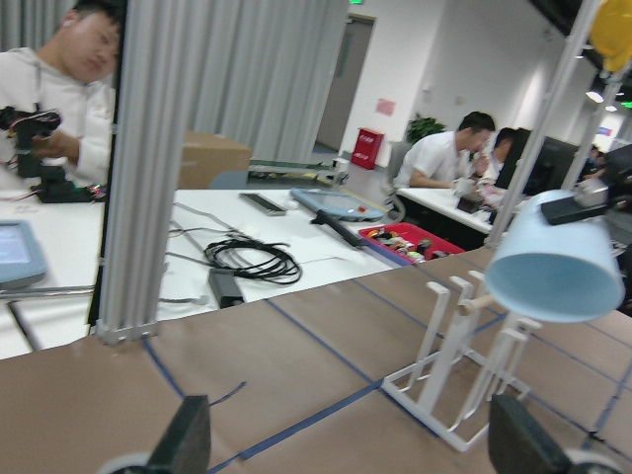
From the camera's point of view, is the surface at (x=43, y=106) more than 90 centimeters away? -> Yes
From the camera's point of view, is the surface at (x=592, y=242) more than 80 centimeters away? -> No
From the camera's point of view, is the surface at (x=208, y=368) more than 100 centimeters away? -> No
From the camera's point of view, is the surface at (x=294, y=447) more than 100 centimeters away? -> No
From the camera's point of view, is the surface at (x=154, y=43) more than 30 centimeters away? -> Yes
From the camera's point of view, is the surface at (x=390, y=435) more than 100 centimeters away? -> No
